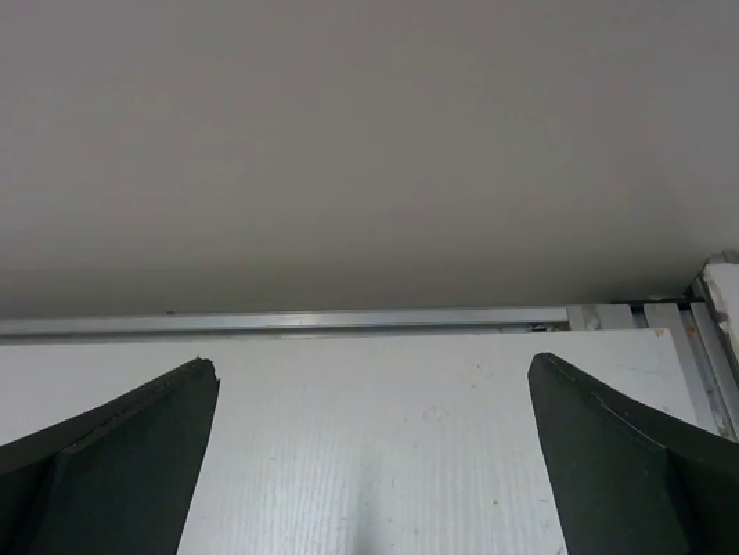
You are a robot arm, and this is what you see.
Quick one: the rail at (292,321) or pixel (440,11), which is farther out from the camera? The rail at (292,321)
the depth at pixel (180,2)? A rough figure will do. Write numbers in words. Twenty-two centimetres
From where this photo was taken, how far away is the plain wall at (361,101)? A rough figure will do. Write numbers in words. Twenty-five centimetres
which is deeper pixel (454,418) or pixel (269,57) Pixel (454,418)
Is the camera closer to pixel (652,287) than to pixel (604,60)? Nope
Say the depth of pixel (480,501). A rough figure will do. Write numbers in words. Twenty-six centimetres
